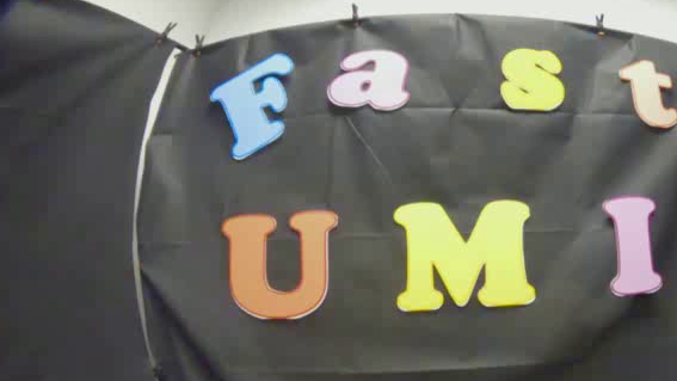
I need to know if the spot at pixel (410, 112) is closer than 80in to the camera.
yep

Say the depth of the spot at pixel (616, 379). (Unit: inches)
25.7in

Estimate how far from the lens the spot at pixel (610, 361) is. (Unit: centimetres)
67.6cm

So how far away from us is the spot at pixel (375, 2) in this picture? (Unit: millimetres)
1270mm

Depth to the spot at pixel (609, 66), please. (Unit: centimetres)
100.4cm

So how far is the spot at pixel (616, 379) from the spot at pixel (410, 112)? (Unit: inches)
39.7in

